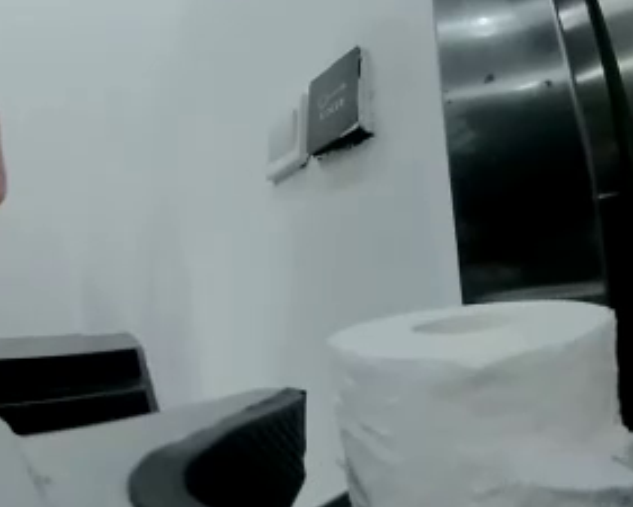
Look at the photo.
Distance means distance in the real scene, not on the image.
Please determine how far apart the spot at <580, 113> and the spot at <357, 82> are.
Answer: Around 21.6cm.
closer to camera: the spot at <580, 113> or the spot at <332, 199>?
Answer: The spot at <580, 113> is in front.
From this vantage point, how far off is the spot at <201, 350>?
Answer: 67.9cm.
Range to the spot at <357, 82>?
Answer: 28.7cm from the camera.
Tell me which of the spot at <444, 285> and the spot at <298, 296> is more distant from the lens.
Answer: That would be the spot at <298, 296>.
Could you work out the distance between the spot at <447, 23> and the spot at <444, 285>?
Answer: ~16.7cm
I want to know how far the spot at <447, 23> is from the camera.
Answer: The depth is 16.6cm.
Tell me how far it is between the spot at <201, 350> and the spot at <298, 296>.
Answer: That's roughly 38.0cm.
